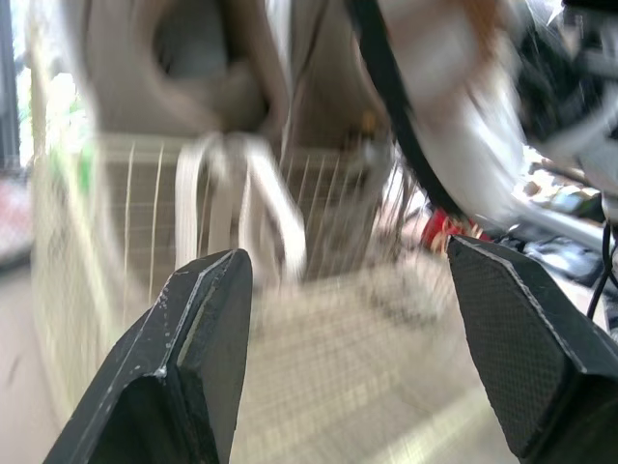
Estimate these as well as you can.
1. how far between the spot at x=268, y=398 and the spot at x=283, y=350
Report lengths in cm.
5.1 cm
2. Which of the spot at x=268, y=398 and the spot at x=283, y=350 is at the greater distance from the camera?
The spot at x=283, y=350
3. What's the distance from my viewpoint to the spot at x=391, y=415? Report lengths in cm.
28.1 cm
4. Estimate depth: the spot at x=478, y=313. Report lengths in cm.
8.5 cm
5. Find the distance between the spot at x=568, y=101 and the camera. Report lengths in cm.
20.5 cm
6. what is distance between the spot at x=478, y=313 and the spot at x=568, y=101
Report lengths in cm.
17.9 cm
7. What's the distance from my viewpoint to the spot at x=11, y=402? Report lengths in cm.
20.3 cm
